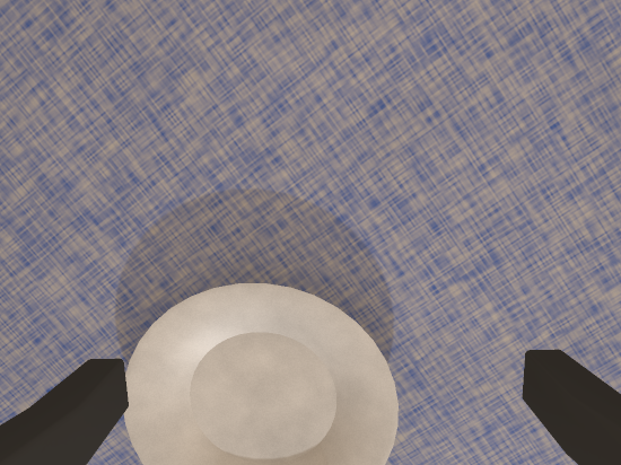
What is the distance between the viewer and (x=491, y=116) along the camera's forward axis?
219 mm

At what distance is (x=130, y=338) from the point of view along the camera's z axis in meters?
0.258

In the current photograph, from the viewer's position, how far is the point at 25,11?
219 mm

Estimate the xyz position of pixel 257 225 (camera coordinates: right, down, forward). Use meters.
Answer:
(-0.028, -0.004, 0.238)

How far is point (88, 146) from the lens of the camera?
0.233 m

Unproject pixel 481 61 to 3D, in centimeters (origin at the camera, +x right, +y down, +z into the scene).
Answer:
(8.3, -8.3, 21.3)

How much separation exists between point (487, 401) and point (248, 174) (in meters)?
0.186

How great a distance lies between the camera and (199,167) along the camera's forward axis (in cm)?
23.3

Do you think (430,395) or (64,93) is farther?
(430,395)

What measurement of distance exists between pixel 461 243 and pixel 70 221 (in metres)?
0.211

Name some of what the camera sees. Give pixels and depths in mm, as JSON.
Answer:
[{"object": "plate", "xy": [260, 396], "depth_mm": 258}]

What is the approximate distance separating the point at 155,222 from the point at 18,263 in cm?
8.3

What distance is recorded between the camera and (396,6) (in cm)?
20.9

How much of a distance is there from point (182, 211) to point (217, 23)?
9.7cm

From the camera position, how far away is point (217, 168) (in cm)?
23.2

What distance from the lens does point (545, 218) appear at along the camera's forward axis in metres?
0.229
